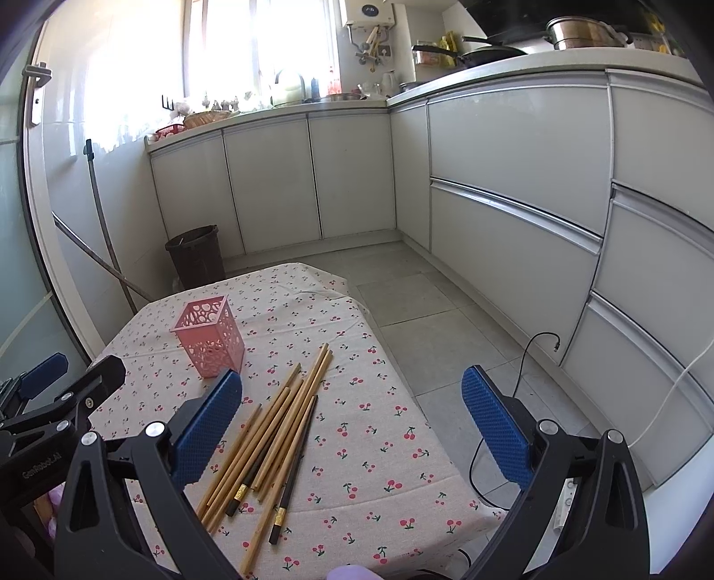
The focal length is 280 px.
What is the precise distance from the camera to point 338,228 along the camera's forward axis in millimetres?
1390

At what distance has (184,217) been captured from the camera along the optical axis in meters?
1.15

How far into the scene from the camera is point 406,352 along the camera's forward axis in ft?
2.51

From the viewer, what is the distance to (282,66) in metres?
1.32

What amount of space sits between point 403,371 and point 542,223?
0.51 meters

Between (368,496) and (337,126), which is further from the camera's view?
(337,126)

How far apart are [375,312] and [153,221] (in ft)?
3.60

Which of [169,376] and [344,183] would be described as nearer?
[169,376]

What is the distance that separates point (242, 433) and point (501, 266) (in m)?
0.73

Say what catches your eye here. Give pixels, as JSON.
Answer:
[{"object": "black cable", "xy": [518, 384]}]

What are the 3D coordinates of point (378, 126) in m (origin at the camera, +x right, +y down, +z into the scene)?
(0.126, -0.824, 1.162)

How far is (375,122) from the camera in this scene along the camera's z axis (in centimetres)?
115.0

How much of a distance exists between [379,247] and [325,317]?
104.7cm

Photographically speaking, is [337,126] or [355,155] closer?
[337,126]

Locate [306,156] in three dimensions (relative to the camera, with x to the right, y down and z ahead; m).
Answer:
(-0.216, -0.651, 1.166)

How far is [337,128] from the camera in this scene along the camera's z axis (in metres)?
1.13

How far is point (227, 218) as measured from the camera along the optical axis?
3.984 ft

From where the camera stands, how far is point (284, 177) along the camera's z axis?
1.19 m
